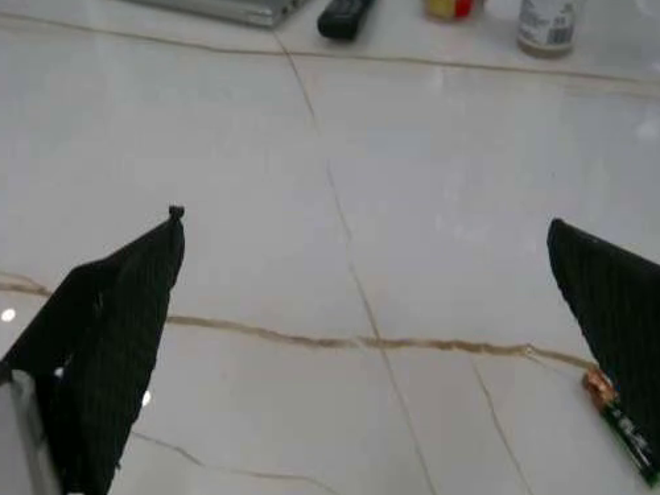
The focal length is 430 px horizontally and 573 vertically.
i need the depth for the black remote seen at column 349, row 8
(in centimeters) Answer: I'd say 45.7 centimeters.
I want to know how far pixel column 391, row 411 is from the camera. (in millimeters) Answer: Around 212 millimeters.
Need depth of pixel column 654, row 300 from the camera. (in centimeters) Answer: 8.3 centimeters or so.
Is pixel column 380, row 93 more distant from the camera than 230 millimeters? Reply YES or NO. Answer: YES
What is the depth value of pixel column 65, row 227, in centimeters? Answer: I'd say 31.0 centimeters.
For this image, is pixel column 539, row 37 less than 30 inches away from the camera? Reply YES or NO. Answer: YES
